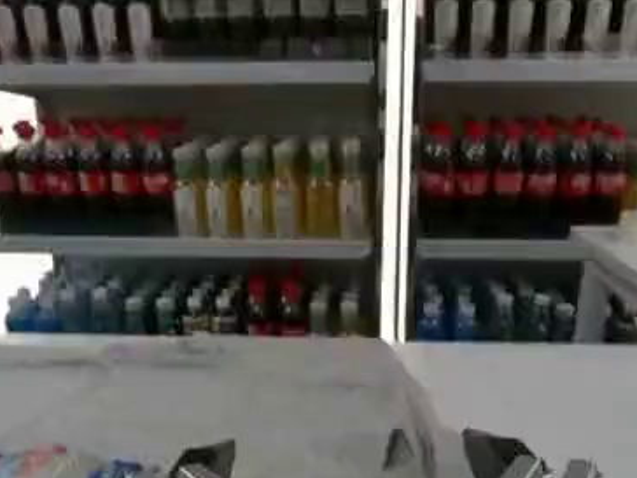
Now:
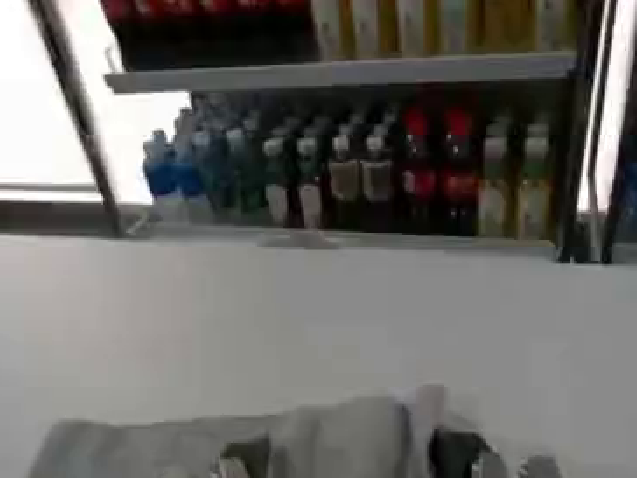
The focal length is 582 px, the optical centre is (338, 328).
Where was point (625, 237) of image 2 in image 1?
hidden
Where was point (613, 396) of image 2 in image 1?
[365, 389]
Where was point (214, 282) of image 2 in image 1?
[128, 354]
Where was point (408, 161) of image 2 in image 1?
[250, 318]
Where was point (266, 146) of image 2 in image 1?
[128, 302]
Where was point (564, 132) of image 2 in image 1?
[368, 298]
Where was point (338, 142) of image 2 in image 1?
[192, 301]
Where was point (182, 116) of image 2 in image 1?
[47, 277]
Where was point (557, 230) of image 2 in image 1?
hidden
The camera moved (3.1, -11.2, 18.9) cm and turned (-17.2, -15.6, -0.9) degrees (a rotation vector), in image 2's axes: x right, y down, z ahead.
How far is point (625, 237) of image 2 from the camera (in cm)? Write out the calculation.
Match in image 1: hidden, so can't triangulate
Depth ≈ 101.0 cm
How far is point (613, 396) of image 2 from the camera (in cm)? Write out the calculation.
Match in image 1: (365, 389)
Lens distortion: small
Without the rotation = (365, 389) rotated by (17.2, 15.6, 0.9) degrees = (533, 212)
Parallax in y = 212 - 396 = -184 px
Pixels from centre = 212 - 328 = -116 px
Depth = (focal length · move down - pixels from centre · move ahead) / parallax = (582 · (-11.2) - (-116) · 18.9) / (-184) = (-6518.4 - (-2192.4)) / (-184) = -4326 / (-184) = 23.5 cm
